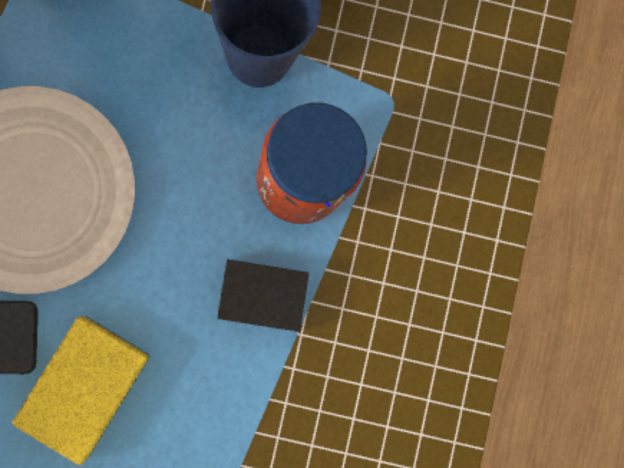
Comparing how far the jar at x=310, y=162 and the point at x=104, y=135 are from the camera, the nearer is the jar at x=310, y=162.
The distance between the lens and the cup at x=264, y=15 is 27 inches.
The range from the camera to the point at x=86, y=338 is 24 inches.
